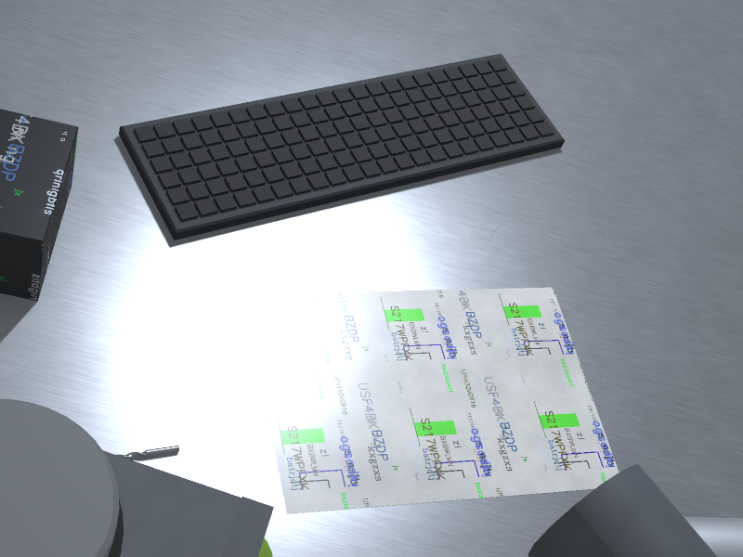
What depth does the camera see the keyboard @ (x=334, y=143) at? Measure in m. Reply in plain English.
Roughly 1.232 meters from the viewpoint.
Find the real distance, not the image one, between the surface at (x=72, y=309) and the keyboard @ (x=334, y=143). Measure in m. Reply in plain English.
0.311 meters
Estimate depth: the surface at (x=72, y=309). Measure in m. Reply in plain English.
Maybe 1.063 meters.
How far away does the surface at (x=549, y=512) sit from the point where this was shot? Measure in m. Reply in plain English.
Close to 1.064 meters.
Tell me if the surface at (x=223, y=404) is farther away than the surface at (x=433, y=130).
Nope.
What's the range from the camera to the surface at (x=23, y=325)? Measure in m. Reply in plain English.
1.042 meters or so.
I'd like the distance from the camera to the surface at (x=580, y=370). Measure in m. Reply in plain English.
1.163 meters or so.
